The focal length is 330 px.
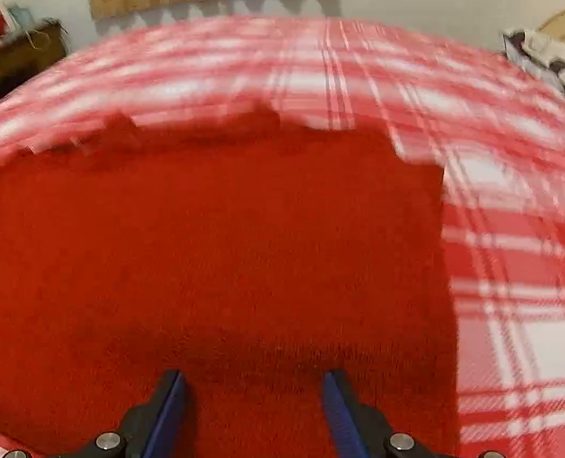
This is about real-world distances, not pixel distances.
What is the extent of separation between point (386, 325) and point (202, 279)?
0.279ft

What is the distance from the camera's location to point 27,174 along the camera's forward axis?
0.234 m

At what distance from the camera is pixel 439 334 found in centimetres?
12.5

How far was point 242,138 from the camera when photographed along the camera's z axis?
245 millimetres

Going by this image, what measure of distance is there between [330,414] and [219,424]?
0.041 metres

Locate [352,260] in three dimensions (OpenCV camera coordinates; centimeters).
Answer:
(3.3, 1.4, 15.5)

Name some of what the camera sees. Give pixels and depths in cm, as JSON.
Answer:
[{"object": "sweater", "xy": [195, 255], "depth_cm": 16.0}]

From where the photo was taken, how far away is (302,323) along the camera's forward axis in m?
0.131

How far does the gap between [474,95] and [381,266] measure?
424 mm

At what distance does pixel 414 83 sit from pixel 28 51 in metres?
2.247

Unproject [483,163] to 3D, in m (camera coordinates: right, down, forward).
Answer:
(0.183, -0.068, 0.260)

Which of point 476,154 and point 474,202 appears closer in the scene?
point 474,202

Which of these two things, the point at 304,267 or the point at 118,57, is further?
the point at 118,57

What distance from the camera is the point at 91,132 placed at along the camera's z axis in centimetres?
28.3

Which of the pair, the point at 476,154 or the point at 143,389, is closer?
the point at 143,389

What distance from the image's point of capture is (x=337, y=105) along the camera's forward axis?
32.1 cm

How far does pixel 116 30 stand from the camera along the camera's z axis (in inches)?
68.81

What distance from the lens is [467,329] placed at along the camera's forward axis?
0.144m
